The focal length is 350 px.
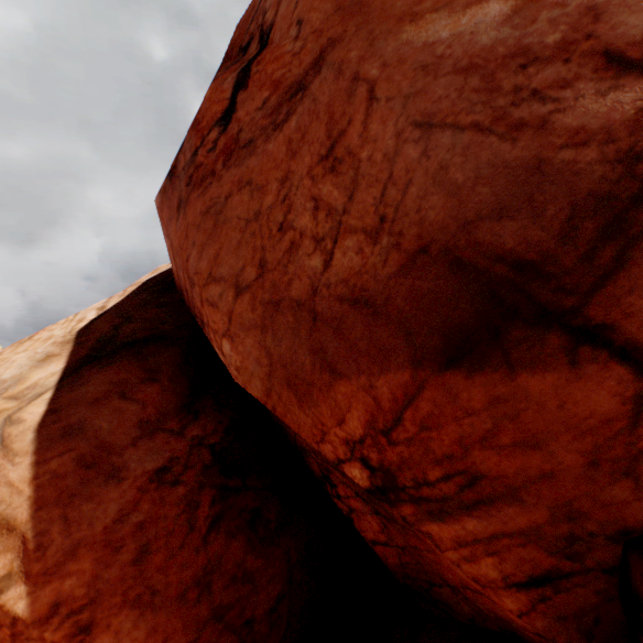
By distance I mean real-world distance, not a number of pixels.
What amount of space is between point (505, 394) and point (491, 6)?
4.03 meters

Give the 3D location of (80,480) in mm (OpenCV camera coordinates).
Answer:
(-4066, 2672, 5971)

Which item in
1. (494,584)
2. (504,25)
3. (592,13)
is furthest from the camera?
(494,584)

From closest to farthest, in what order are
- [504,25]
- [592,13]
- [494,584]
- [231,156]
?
[592,13] < [504,25] < [494,584] < [231,156]

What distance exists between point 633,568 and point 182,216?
8.15m

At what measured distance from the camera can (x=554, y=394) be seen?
3465 mm

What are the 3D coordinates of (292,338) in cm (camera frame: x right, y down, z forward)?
(-43, 24, 516)

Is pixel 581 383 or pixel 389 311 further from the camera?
pixel 389 311

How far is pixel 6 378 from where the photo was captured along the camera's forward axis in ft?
22.6

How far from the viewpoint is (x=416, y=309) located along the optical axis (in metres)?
3.97

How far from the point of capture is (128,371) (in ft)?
22.5

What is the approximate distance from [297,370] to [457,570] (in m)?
3.73

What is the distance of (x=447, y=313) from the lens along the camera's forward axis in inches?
148

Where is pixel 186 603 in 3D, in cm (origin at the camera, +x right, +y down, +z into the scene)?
(-222, 461, 589)

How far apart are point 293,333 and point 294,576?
5584 mm

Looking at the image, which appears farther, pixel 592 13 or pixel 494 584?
pixel 494 584

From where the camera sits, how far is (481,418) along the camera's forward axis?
3.75 metres

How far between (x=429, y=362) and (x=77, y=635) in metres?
6.74

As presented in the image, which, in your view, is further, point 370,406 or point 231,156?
point 231,156

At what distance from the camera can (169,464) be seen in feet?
21.1

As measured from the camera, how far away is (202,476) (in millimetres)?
6760

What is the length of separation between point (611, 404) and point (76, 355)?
8648mm

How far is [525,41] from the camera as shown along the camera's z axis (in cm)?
335
